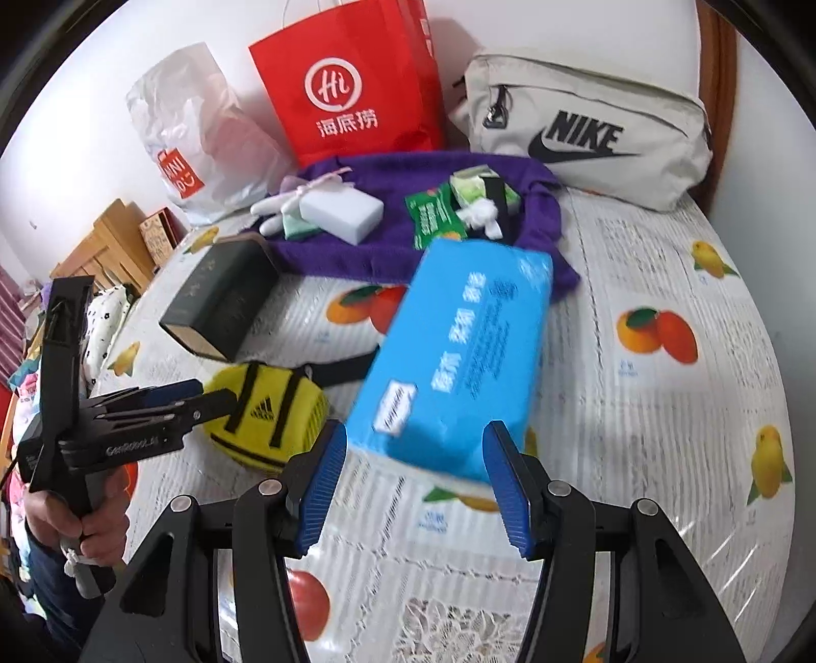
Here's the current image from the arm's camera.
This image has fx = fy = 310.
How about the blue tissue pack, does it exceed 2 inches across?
Yes.
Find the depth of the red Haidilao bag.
11.8 inches.
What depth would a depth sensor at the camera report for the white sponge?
11.6 inches.
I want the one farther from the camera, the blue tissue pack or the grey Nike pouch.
The grey Nike pouch.
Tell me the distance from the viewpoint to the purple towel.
10.4 inches.
